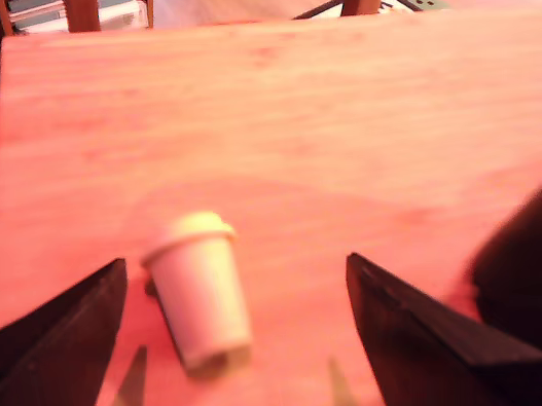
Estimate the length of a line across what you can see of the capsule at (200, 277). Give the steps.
Physical size ≈ 5.7 cm
Edges: (177, 219), (234, 364)
Apparent size = √((234 - 177)² + (364 - 219)²) = 156 px
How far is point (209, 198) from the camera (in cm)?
21.1
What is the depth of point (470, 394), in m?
0.07
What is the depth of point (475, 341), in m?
0.08
